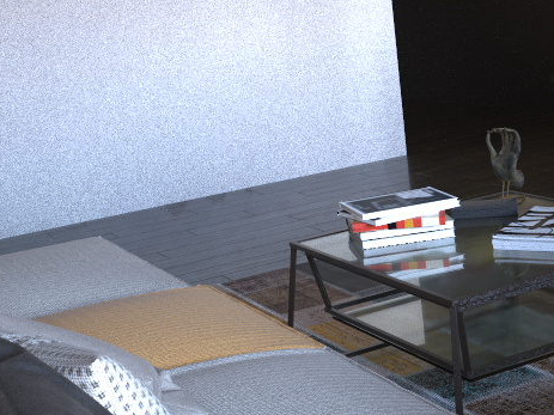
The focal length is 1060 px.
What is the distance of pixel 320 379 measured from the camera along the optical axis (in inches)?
75.6

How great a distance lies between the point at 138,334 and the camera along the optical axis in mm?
2254

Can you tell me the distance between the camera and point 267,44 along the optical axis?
594 centimetres

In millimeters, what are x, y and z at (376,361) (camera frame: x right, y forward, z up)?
(286, 3070, -444)

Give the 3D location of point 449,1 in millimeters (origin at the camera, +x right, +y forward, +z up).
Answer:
(1351, 8284, 1614)

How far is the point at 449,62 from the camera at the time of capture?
845 centimetres

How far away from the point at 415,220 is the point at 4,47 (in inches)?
127

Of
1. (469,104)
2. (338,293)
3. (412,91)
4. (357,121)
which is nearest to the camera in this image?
(338,293)

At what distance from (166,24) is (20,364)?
465 cm

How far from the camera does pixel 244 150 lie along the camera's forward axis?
19.6ft

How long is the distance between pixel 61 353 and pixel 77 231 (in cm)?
422

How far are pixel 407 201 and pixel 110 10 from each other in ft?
10.3

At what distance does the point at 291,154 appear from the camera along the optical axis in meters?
6.10

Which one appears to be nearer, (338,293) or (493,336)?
(493,336)

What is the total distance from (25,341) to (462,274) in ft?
4.33

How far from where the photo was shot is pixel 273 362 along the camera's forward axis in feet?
6.67

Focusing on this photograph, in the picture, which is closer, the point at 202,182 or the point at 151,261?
the point at 151,261

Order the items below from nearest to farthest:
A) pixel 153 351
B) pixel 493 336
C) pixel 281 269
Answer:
1. pixel 153 351
2. pixel 493 336
3. pixel 281 269

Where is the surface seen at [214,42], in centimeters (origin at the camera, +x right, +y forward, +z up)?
(-34, 580, 91)

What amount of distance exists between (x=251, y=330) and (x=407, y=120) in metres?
5.79

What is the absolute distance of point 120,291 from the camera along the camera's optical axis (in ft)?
9.23

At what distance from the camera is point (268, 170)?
6.05 metres

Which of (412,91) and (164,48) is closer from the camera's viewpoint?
(164,48)
